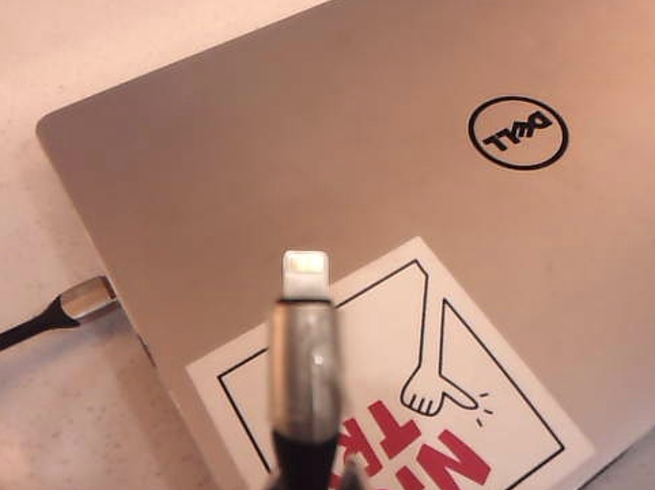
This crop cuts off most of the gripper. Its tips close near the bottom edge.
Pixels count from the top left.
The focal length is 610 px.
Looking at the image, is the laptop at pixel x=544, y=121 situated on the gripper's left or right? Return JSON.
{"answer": "right"}
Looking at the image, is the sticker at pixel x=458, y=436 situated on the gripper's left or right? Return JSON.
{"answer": "right"}
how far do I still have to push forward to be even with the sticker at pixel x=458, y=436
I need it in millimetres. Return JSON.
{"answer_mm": 68}
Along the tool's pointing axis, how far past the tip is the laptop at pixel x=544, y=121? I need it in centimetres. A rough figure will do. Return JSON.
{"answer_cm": 18}
